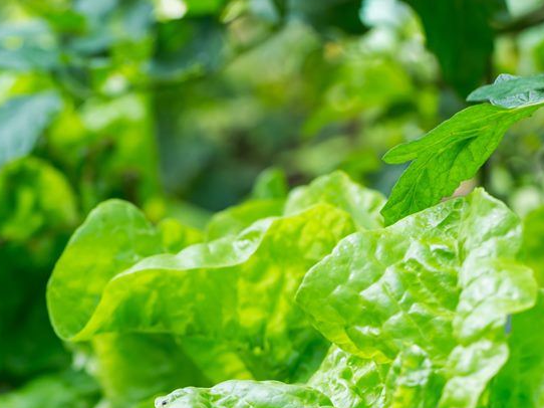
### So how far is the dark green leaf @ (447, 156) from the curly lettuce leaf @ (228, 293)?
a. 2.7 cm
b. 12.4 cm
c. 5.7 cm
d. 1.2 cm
b. 12.4 cm

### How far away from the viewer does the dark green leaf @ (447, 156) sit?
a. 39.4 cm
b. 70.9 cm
b. 70.9 cm

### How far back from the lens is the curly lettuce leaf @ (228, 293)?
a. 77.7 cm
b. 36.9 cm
a. 77.7 cm

